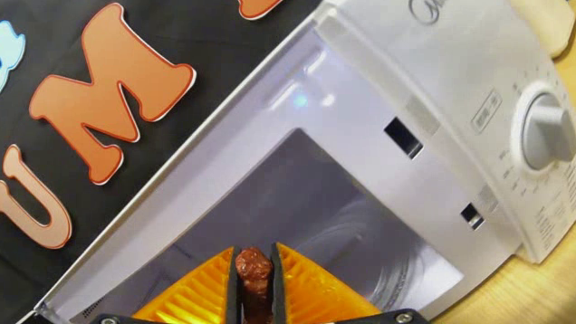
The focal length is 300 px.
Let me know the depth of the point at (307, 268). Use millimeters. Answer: 122mm.
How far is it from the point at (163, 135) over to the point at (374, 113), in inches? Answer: 19.4in.
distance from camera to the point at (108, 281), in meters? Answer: 0.132m.
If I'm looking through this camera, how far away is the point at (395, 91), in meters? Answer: 0.104m.
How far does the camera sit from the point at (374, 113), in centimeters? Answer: 11.7cm.
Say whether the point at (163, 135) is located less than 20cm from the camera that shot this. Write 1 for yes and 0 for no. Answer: 0
